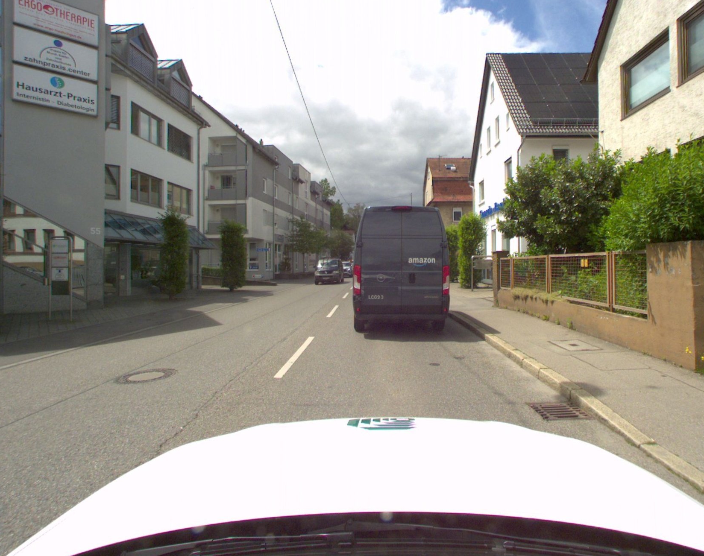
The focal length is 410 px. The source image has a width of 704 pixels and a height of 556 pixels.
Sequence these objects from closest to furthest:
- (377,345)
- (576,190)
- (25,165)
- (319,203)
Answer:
(377,345), (576,190), (25,165), (319,203)

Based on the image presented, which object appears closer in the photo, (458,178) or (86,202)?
(86,202)

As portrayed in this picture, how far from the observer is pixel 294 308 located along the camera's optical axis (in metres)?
14.3

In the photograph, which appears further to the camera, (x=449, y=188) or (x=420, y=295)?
(x=449, y=188)

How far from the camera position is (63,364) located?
22.9 feet

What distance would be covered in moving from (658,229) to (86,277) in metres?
14.7

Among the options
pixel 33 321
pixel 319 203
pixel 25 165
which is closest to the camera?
pixel 33 321

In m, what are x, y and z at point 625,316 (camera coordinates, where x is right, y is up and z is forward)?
(4.28, -0.58, 6.25)

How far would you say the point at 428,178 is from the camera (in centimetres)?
5095

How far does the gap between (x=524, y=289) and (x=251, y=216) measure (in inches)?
1121

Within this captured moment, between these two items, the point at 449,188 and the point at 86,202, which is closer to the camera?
the point at 86,202

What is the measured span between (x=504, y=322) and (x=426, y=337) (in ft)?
6.67

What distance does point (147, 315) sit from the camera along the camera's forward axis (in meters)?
13.1

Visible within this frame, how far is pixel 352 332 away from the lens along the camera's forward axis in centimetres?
917

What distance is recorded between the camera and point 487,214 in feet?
79.7

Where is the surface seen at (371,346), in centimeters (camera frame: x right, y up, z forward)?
(39, -123, 769)

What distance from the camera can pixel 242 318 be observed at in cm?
1228

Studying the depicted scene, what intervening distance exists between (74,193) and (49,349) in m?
6.85

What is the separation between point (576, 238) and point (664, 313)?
14.7ft

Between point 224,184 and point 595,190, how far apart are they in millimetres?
33044

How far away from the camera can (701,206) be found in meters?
4.84

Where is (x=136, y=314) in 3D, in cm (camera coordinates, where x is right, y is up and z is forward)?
(-660, -109, 1327)

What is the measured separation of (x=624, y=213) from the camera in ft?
21.1
